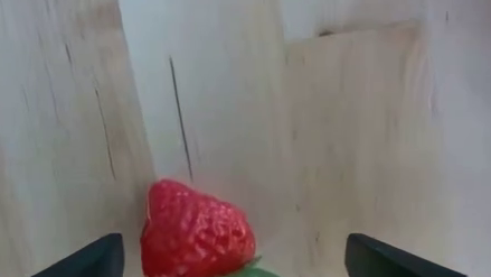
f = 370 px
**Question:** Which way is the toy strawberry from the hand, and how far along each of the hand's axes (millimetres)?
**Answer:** Go 13 millimetres left, 14 millimetres up and 19 millimetres back.

